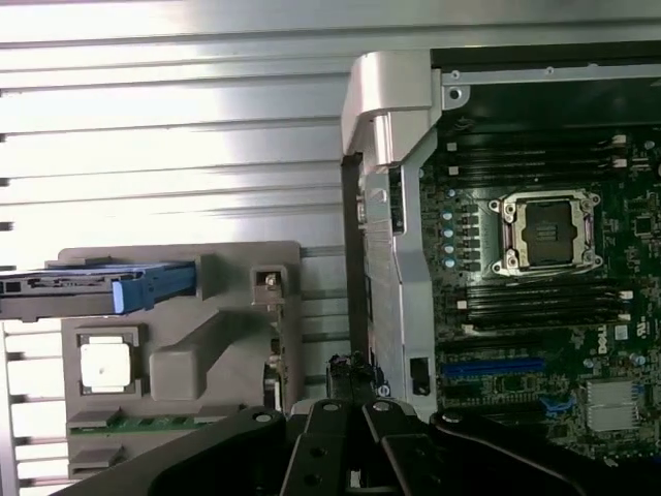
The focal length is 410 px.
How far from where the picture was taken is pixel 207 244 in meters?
0.369

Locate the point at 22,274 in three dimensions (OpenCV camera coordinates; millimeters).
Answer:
(-176, 12, 230)

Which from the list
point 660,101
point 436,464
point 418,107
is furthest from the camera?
point 660,101

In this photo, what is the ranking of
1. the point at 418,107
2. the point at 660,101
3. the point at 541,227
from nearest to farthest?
the point at 418,107 < the point at 660,101 < the point at 541,227

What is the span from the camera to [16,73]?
366 mm

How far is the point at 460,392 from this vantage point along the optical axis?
36.6 cm

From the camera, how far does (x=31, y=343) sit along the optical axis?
0.374m

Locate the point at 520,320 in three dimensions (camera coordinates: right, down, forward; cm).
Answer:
(17.1, 6.1, 36.3)

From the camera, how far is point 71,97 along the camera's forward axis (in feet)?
1.204

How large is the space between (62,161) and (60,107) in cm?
4.9

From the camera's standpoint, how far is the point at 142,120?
1.210 ft

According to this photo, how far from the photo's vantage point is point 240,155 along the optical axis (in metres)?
0.372

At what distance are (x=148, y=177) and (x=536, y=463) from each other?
0.375 m

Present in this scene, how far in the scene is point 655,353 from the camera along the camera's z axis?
37.1 centimetres

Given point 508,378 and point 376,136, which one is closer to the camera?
point 376,136

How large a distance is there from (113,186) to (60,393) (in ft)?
0.655

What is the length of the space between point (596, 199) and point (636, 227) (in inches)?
1.83

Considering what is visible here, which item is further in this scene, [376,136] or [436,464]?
[376,136]

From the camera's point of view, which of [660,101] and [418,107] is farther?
[660,101]

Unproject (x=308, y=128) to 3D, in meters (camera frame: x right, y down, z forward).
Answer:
(-0.019, -0.114, 0.372)

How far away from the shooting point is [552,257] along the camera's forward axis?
0.362 m

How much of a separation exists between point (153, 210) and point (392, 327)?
25.2cm

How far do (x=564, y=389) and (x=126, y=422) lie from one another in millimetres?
397
